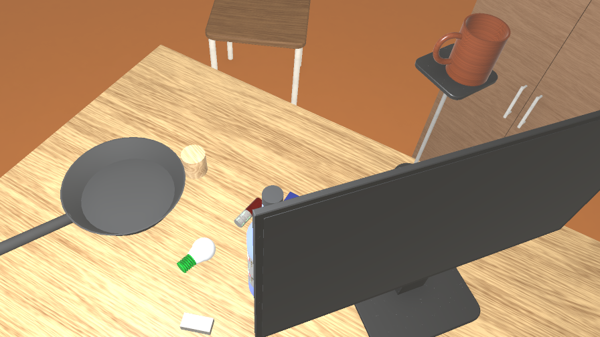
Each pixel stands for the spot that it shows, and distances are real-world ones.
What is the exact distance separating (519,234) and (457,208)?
282 mm

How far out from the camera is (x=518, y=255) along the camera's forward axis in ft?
3.17

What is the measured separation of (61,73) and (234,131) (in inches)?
70.58

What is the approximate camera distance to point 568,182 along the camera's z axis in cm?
71.4

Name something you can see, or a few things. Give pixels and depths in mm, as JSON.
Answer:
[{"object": "pan", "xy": [115, 190], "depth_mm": 987}, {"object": "mug", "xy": [473, 50], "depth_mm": 735}, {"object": "block", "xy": [197, 323], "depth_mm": 822}, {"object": "monitor", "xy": [418, 231], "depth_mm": 641}]

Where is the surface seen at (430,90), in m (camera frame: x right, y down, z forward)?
(0.711, -0.426, 2.599)

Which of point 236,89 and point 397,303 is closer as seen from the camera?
point 397,303

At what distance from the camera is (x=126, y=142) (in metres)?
1.02

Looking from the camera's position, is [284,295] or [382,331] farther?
[382,331]

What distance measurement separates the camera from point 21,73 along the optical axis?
245.9cm

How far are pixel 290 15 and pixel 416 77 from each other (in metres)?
0.88

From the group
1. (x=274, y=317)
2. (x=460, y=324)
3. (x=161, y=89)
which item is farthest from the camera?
(x=161, y=89)

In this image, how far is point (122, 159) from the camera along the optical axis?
1.03 metres

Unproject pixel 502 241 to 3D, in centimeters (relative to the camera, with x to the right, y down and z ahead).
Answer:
(35.2, 12.6, 82.8)

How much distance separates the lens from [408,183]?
1.688 ft

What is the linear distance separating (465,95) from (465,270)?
0.36 meters

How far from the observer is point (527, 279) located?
937 millimetres

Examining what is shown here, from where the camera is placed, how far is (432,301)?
885mm
